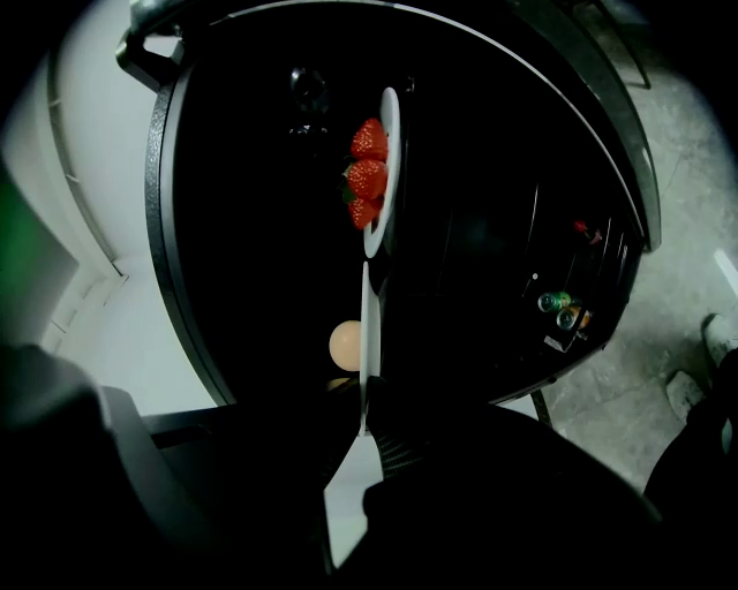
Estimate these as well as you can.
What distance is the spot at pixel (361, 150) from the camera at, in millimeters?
About 116 millimeters.
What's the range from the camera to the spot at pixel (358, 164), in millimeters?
The camera is 112 millimeters from the spot at pixel (358, 164).
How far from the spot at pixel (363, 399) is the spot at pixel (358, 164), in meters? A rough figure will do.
That's roughly 0.16 meters.
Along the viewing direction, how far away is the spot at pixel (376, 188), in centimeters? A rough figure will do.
About 12 centimeters from the camera.
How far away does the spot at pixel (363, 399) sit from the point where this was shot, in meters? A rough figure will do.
It's 0.10 meters away.
